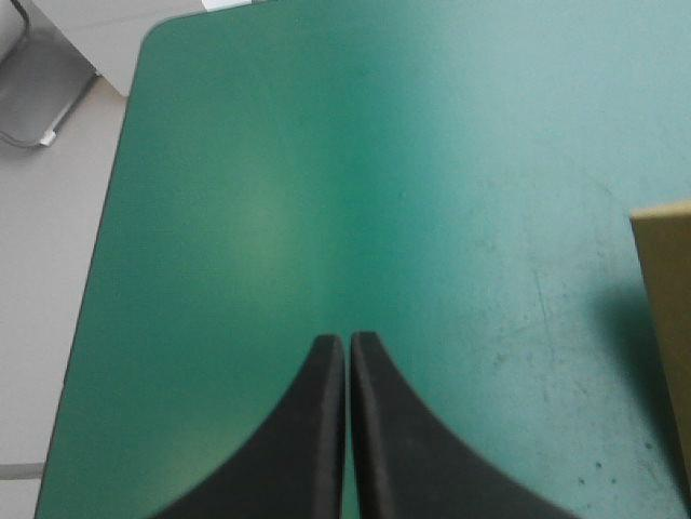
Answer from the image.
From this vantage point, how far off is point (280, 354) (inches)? 13.7
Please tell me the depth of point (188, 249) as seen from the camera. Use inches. 15.5
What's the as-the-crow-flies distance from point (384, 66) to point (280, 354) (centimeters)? 23.6
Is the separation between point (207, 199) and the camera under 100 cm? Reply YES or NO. YES.
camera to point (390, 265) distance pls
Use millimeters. 358
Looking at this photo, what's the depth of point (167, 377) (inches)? 14.1
